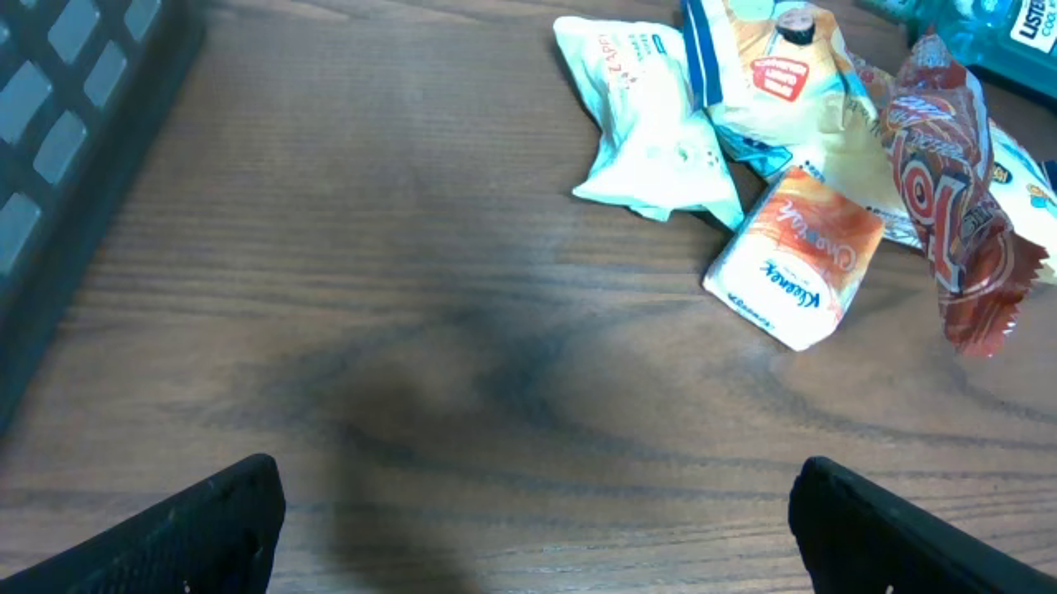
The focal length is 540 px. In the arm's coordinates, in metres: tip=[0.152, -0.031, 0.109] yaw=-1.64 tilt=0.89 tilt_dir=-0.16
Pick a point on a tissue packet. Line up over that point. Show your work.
Tissue packet: pixel (786, 271)
Where the gripper would land: (492, 518)
Error right in the image ≈ 0.123 m
Error up in the image ≈ 0.101 m
Image right, in the arm's axes = (cos(yaw), sin(yaw)) = (cos(-1.64), sin(-1.64)) = (-0.069, -0.998)
Image up, in the arm's axes = (-sin(yaw), cos(yaw)) = (0.998, -0.069)
Move = error right × image right + error up × image up = 0.123 × (-0.069, -0.998) + 0.101 × (0.998, -0.069) = (0.092, -0.130) m
Target = tip + move = (0.152, -0.031) + (0.092, -0.130) = (0.244, -0.161) m
Distance to move = √(0.092² + (-0.130)²) = 0.159 m
Lined up before the move (within 0.02 m)? 0.159 ≥ 0.02, so no
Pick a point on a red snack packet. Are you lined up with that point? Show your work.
Red snack packet: pixel (985, 258)
Where the gripper would land: (492, 518)
Error right in the image ≈ 0.139 m
Error up in the image ≈ 0.069 m
Image right, in the arm's axes = (cos(yaw), sin(yaw)) = (cos(-1.64), sin(-1.64)) = (-0.069, -0.998)
Image up, in the arm's axes = (-sin(yaw), cos(yaw)) = (0.998, -0.069)
Move = error right × image right + error up × image up = 0.139 × (-0.069, -0.998) + 0.069 × (0.998, -0.069) = (0.059, -0.143) m
Target = tip + move = (0.152, -0.031) + (0.059, -0.143) = (0.211, -0.174) m
Distance to move = √(0.059² + (-0.143)²) = 0.155 m
Lined up (within 0.02 m)? 0.155 ≥ 0.02, so no
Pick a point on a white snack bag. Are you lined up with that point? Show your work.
White snack bag: pixel (658, 170)
Where the gripper would land: (492, 518)
Error right in the image ≈ 0.069 m
Error up in the image ≈ 0.150 m
Image right, in the arm's axes = (cos(yaw), sin(yaw)) = (cos(-1.64), sin(-1.64)) = (-0.069, -0.998)
Image up, in the arm's axes = (-sin(yaw), cos(yaw)) = (0.998, -0.069)
Move = error right × image right + error up × image up = 0.069 × (-0.069, -0.998) + 0.150 × (0.998, -0.069) = (0.145, -0.079) m
Target = tip + move = (0.152, -0.031) + (0.145, -0.079) = (0.297, -0.110) m
Distance to move = √(0.145² + (-0.079)²) = 0.165 m
Lined up (within 0.02 m)? 0.165 ≥ 0.02, so no
